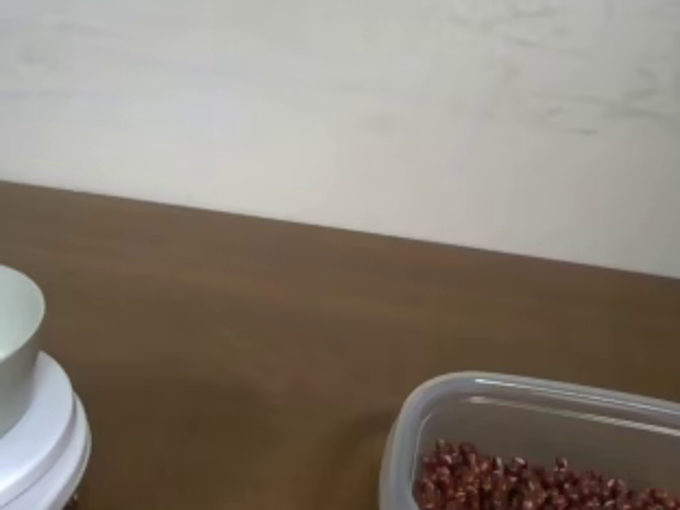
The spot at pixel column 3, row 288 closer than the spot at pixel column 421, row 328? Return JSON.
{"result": true}

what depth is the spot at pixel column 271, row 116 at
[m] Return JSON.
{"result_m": 0.614}

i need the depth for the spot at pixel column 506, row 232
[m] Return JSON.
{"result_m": 0.615}

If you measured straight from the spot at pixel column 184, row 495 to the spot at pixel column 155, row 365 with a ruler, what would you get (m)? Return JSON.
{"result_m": 0.112}

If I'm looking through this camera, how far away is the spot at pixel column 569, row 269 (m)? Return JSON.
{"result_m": 0.599}

